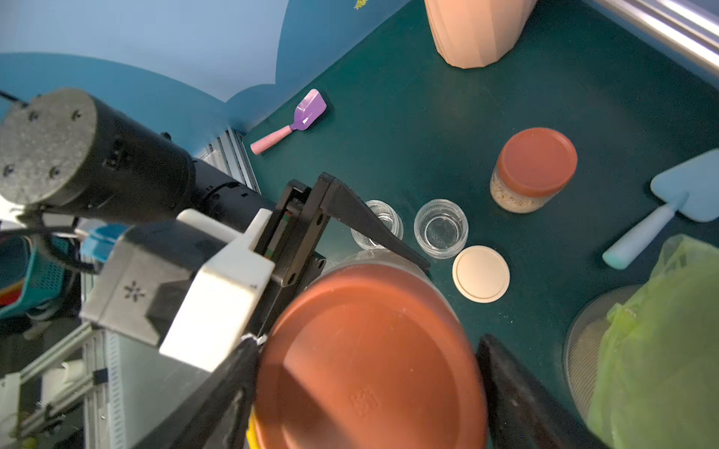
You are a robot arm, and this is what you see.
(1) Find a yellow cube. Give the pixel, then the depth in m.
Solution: No yellow cube visible
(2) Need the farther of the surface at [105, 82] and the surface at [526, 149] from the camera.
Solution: surface at [105, 82]
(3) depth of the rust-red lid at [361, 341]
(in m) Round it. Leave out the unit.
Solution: 0.08
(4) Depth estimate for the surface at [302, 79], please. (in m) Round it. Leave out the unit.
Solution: 0.65
